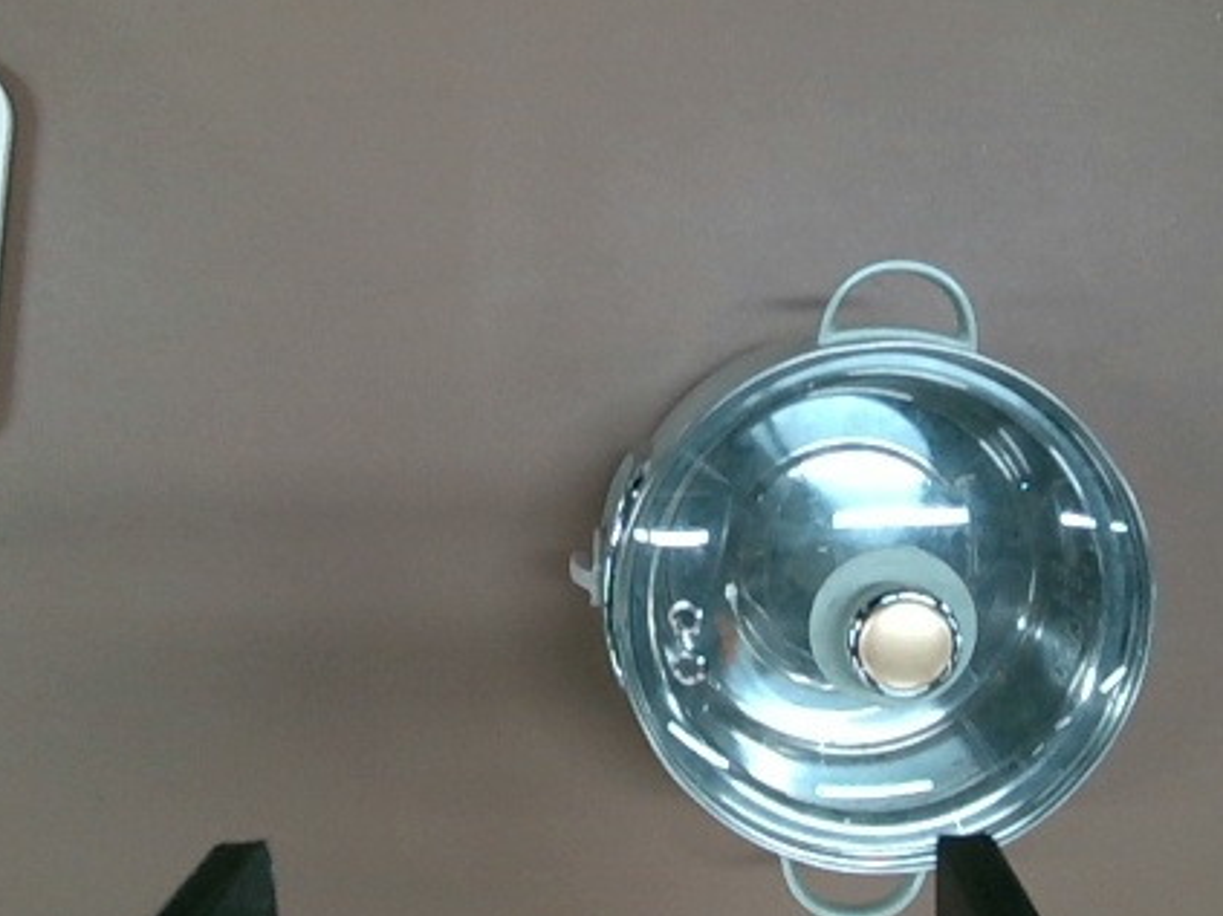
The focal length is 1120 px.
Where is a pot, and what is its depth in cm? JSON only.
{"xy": [883, 634], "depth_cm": 44.6}
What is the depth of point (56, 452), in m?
0.624
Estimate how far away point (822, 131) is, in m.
0.608
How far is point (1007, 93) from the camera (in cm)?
60.6
